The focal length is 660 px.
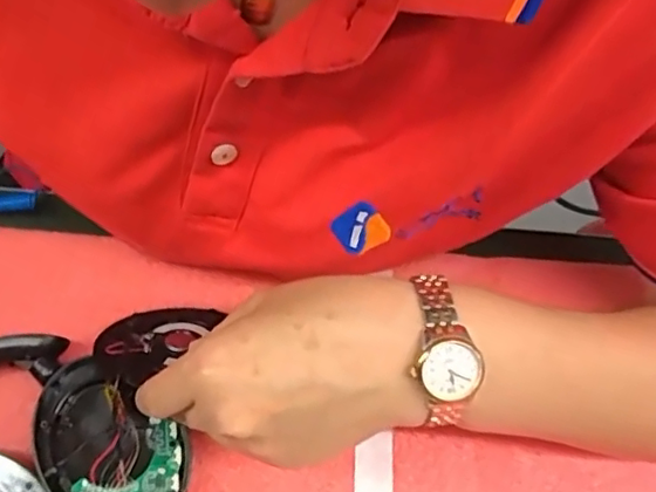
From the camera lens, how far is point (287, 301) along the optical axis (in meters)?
0.264

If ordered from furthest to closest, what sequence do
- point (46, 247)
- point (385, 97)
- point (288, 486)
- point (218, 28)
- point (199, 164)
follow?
point (46, 247), point (288, 486), point (199, 164), point (385, 97), point (218, 28)

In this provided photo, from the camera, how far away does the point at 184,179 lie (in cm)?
30.2

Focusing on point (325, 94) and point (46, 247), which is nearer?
point (325, 94)

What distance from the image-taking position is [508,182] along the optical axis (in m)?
0.293

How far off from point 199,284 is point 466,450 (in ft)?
0.558

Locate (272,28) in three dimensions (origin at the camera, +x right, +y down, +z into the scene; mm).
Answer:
(-21, -79, 247)

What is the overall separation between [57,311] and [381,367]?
0.689 ft

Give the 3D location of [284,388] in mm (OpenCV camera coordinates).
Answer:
(-17, 53, 248)

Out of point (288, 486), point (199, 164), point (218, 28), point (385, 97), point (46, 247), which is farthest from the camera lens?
point (46, 247)

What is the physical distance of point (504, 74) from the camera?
249 mm

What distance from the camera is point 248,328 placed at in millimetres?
255

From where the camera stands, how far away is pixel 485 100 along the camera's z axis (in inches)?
10.06

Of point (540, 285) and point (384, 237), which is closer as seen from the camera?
point (384, 237)

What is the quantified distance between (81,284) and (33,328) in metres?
0.037

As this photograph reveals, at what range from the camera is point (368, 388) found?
9.80 inches

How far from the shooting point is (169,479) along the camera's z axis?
317mm

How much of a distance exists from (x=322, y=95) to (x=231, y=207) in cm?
7.6

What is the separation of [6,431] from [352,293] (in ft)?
0.683

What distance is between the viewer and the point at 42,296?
36.7 centimetres

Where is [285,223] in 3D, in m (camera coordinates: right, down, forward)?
(-0.021, -0.011, 0.311)

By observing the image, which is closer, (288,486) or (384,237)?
(384,237)

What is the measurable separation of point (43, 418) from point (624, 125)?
28.6 centimetres
